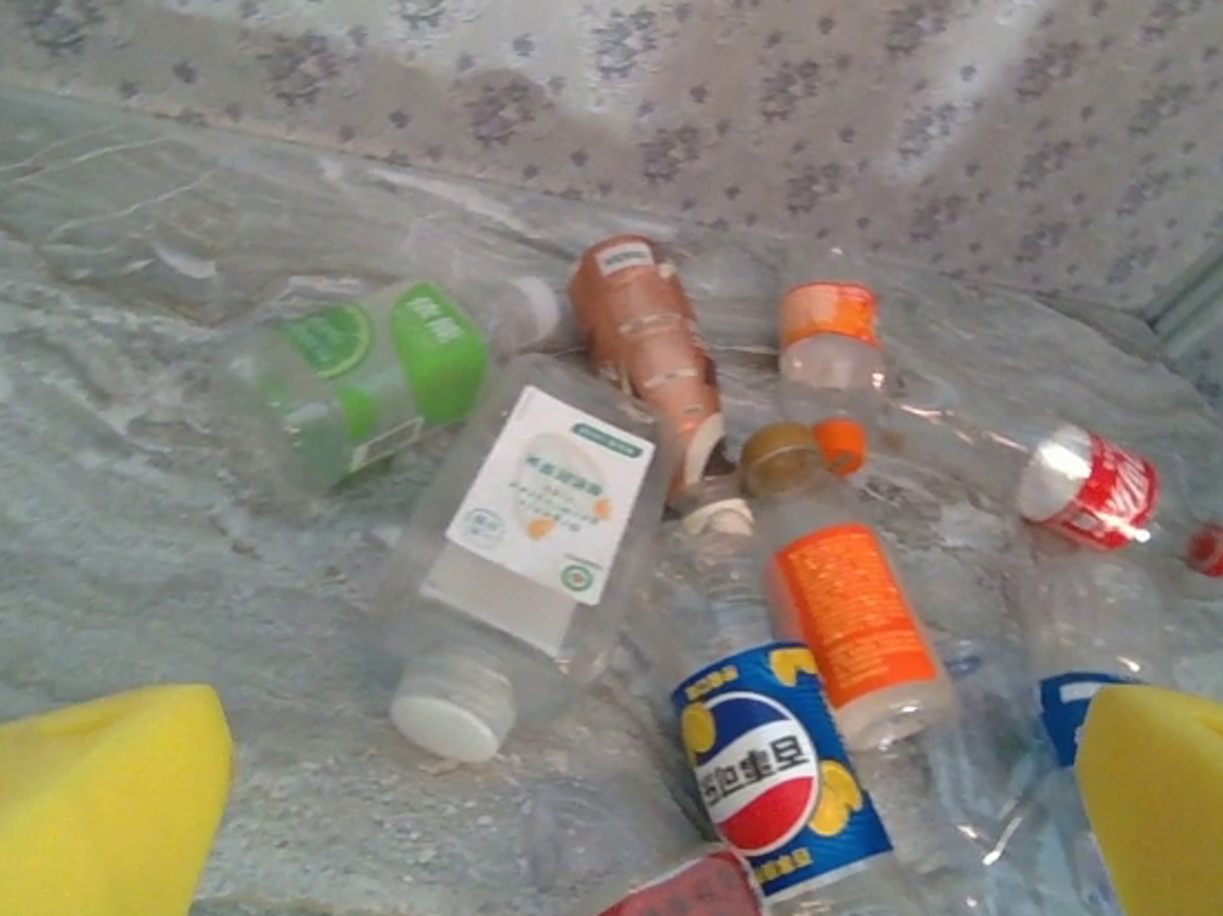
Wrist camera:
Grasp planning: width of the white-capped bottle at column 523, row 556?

The real-world width of the white-capped bottle at column 523, row 556 is close to 8.5 cm.

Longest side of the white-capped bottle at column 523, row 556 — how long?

End to end, the white-capped bottle at column 523, row 556 spans about 16.4 cm.

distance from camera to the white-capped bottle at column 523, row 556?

From the lens, the white-capped bottle at column 523, row 556 is about 31.7 cm away.

